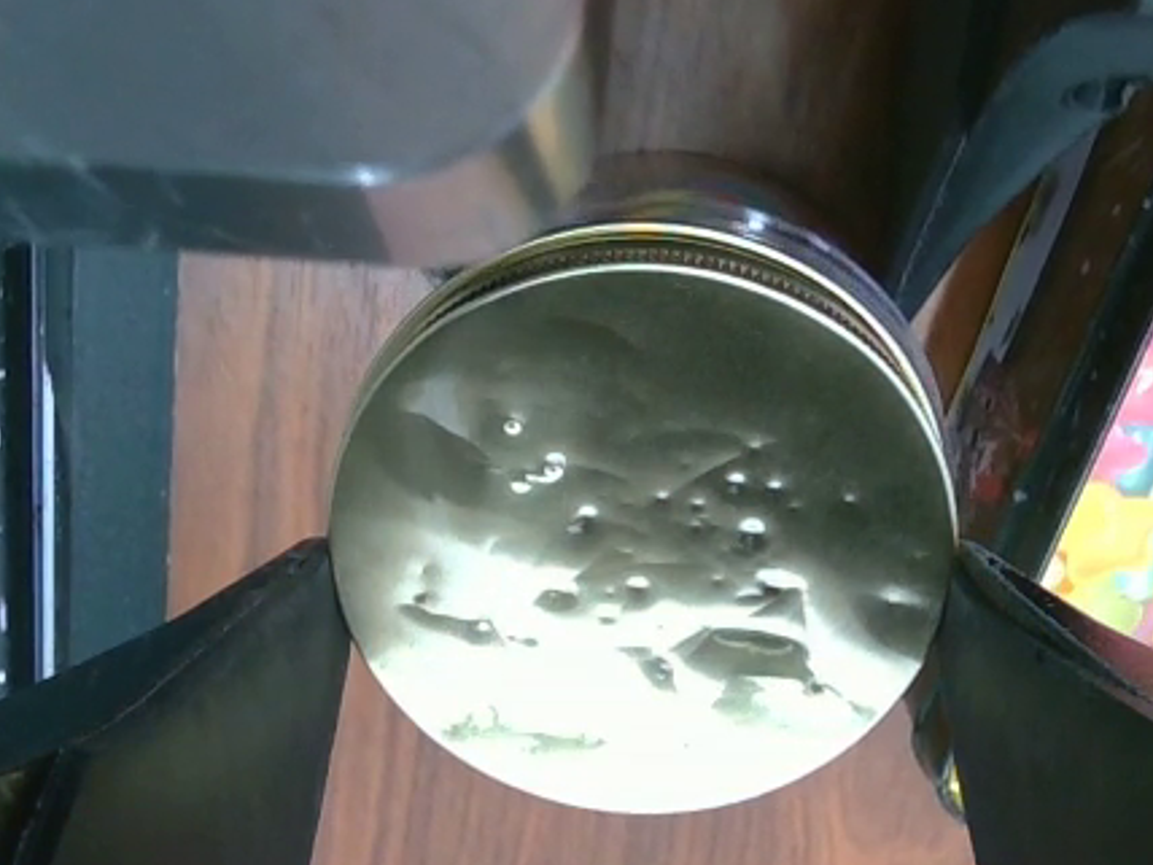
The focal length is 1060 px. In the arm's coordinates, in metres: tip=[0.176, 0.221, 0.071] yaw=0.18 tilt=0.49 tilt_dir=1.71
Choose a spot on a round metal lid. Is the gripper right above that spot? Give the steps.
Round metal lid: at (645, 529)
Where the gripper would land: (641, 564)
Error right in the image ≈ 0.000 m
Error up in the image ≈ 0.011 m
Image right, in the arm's axes = (cos(yaw), sin(yaw)) = (cos(0.18), sin(0.18)) = (0.984, 0.179)
Image up, in the arm's axes = (-sin(yaw), cos(yaw)) = (-0.179, 0.984)
Move = error right × image right + error up × image up = 0.000 × (0.984, 0.179) + 0.011 × (-0.179, 0.984) = (-0.002, 0.011) m
Target = tip + move = (0.176, 0.221) + (-0.002, 0.011) = (0.174, 0.232) m
Distance to move = √((-0.002)² + 0.011²) = 0.011 m
Lined up (within 0.02 m)? 0.011 < 0.02, so yes
